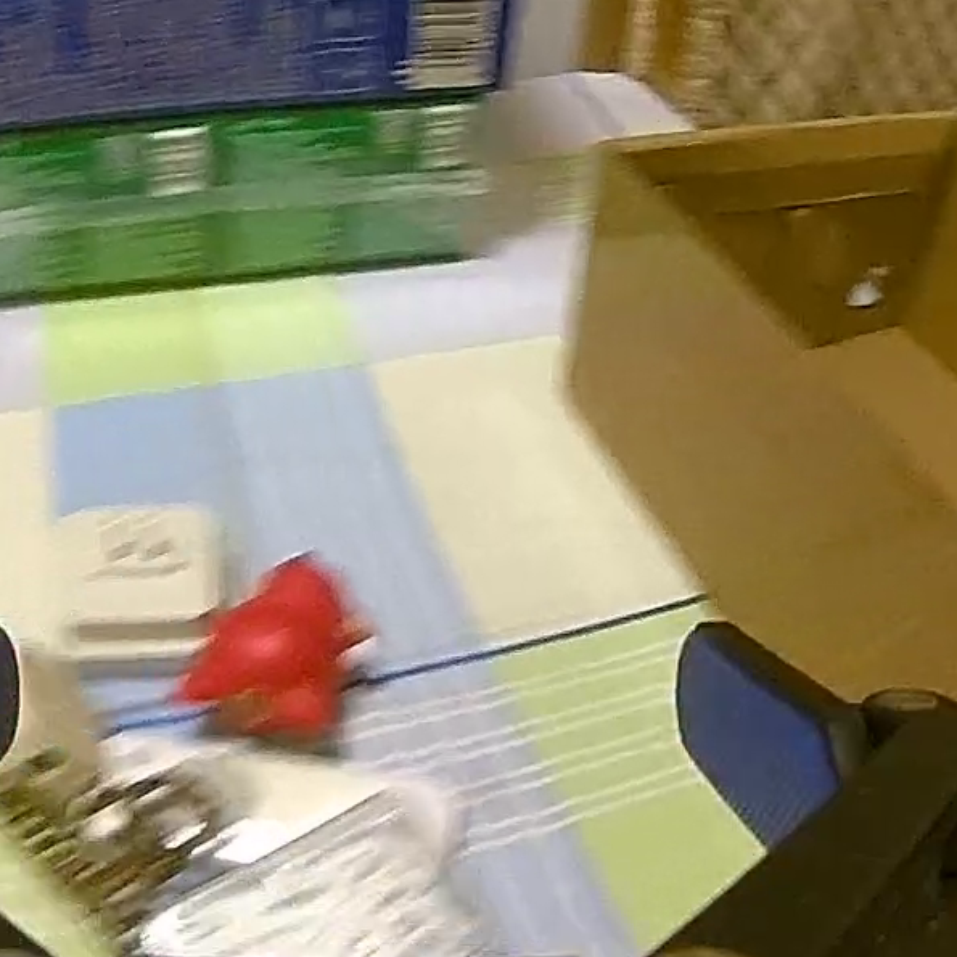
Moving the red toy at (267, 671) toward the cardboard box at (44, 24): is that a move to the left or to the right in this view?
Left
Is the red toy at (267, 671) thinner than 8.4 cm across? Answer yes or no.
Yes
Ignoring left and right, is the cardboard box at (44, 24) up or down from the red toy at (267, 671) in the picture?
Up
